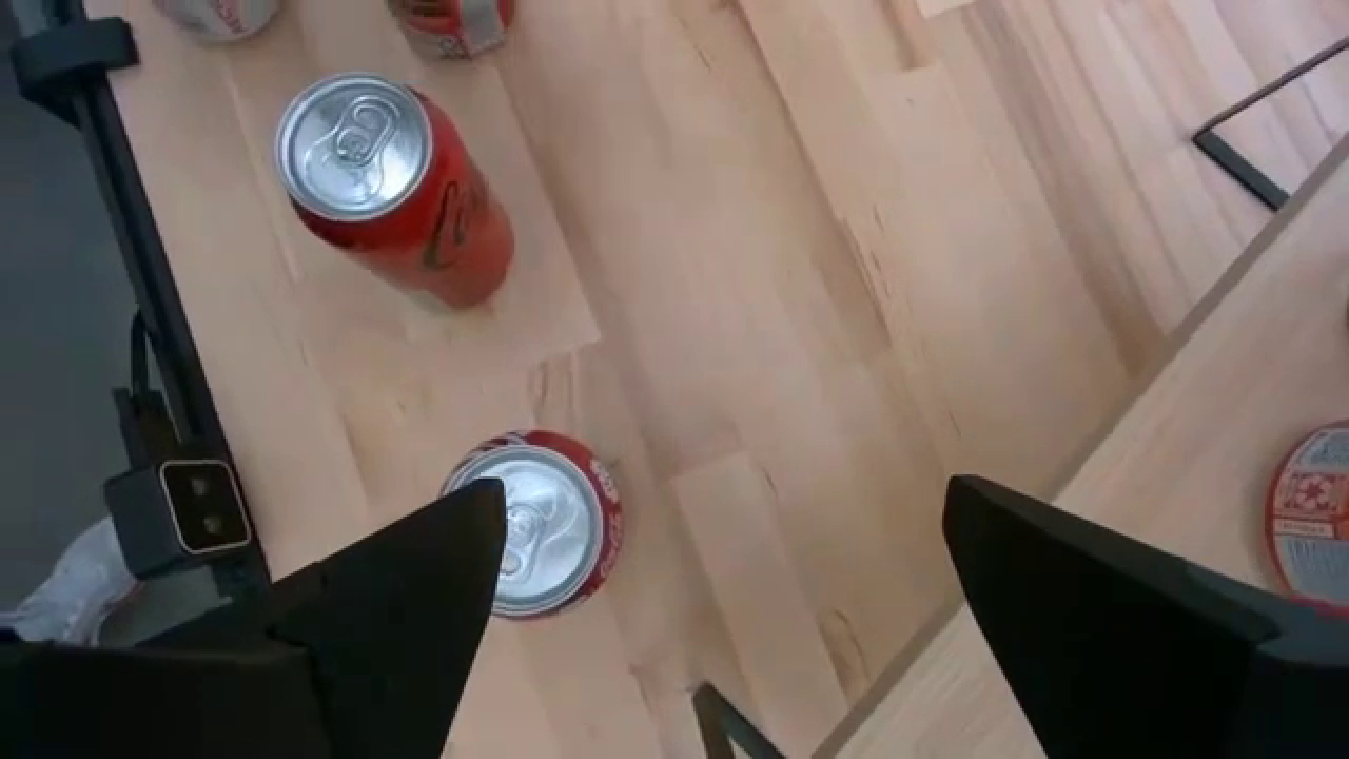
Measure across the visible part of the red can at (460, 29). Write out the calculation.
Real span ~ 5.1 cm
Edge pixels: (403, 29), (504, 29)
Apparent span = 504 - 403 = 101 px
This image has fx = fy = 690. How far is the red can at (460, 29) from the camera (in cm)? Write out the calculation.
Distance from the camera = focal length * real span / apparent span = 690 * 5.1 / 101 = 34.8 cm
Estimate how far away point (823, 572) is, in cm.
34.1
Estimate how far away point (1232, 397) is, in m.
0.207
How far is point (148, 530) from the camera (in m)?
0.284
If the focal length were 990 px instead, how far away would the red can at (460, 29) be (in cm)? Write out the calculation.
Distance from the camera = focal length * real span / apparent span = 990 * 5.1 / 101 = 50.0 cm
